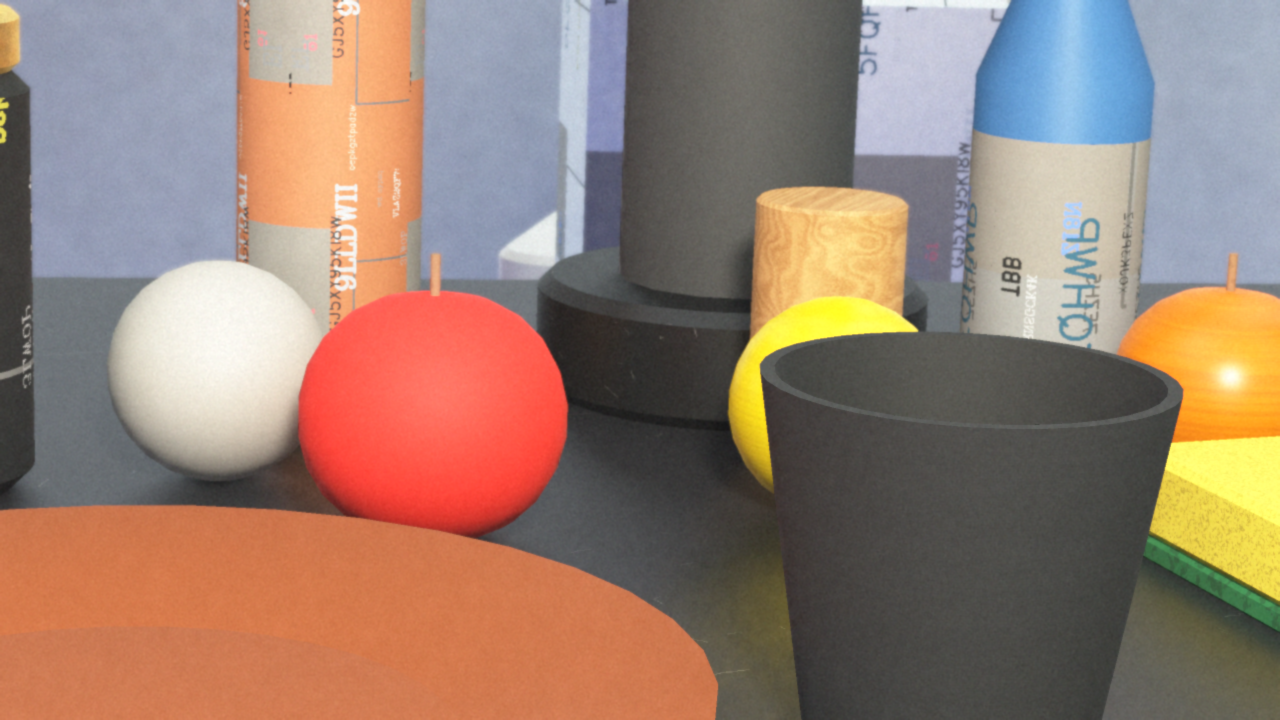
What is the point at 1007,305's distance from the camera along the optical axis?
2.594 ft

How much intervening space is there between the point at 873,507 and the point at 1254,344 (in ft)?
0.808

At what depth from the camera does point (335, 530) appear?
649 millimetres

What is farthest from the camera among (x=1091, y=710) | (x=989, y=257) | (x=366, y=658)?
(x=989, y=257)

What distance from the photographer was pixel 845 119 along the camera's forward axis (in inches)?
32.98

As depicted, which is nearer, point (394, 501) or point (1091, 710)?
point (1091, 710)

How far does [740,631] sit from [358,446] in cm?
10.3

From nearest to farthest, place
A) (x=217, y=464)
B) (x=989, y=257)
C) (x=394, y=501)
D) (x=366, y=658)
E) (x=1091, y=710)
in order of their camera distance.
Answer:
(x=1091, y=710) < (x=366, y=658) < (x=394, y=501) < (x=217, y=464) < (x=989, y=257)

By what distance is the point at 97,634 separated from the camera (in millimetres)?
608

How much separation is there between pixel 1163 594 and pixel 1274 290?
0.405 m

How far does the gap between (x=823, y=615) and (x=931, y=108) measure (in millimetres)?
1308

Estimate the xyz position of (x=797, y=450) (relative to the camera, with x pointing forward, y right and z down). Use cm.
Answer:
(53.7, 3.0, 1.7)

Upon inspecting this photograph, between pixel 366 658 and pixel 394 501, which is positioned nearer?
pixel 366 658

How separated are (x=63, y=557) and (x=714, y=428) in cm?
23.9

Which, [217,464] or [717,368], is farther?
[717,368]

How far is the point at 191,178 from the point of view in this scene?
348.3cm

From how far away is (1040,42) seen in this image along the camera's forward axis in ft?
2.549

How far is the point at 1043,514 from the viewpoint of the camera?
52.2 cm

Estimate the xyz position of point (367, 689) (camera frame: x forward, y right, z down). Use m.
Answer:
(0.580, -0.056, 0.068)

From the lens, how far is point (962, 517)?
521 mm

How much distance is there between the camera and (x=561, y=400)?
2.267 ft

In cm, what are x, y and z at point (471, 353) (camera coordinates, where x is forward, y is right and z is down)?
(67.1, -4.0, -0.2)

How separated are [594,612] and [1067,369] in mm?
112
